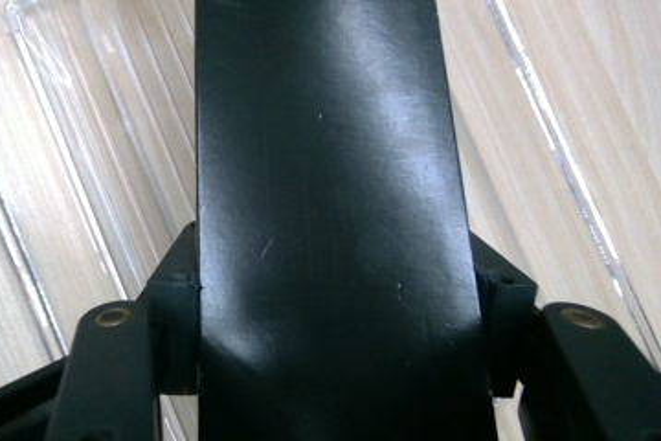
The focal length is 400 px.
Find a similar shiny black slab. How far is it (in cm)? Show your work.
Position in the image: (344, 357)
Edges: (198, 221), (464, 218)
Size in pixels = sqrt((464 - 198)^2 + (221 - 218)^2) = 266 px
Physical size ≈ 5.1 cm
Depth = focal length * physical size / size in pixels = 400 * 5.1 / 266 = 7.7 cm
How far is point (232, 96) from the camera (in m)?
0.080
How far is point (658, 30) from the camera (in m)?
0.239
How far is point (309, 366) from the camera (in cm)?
7.1
